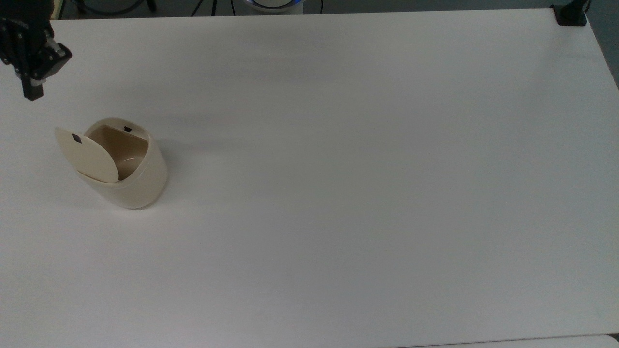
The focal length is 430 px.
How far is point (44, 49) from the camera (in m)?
0.558
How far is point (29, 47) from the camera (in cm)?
54.9
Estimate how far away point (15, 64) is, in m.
0.574
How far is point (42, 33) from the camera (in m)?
0.534
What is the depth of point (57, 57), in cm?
54.4
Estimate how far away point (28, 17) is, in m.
0.513
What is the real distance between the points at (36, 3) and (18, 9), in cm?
2.2
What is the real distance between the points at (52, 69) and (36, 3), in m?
0.086
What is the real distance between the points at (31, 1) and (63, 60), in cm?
7.6
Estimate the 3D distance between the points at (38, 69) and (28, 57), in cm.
1.8
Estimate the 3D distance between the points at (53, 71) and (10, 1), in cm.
10.8
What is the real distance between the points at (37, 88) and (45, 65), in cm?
6.1
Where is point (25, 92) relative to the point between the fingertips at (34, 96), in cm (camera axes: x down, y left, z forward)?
-0.3, 0.3, -1.5
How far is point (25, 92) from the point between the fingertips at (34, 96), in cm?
1.5
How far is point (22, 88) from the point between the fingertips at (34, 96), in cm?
2.0
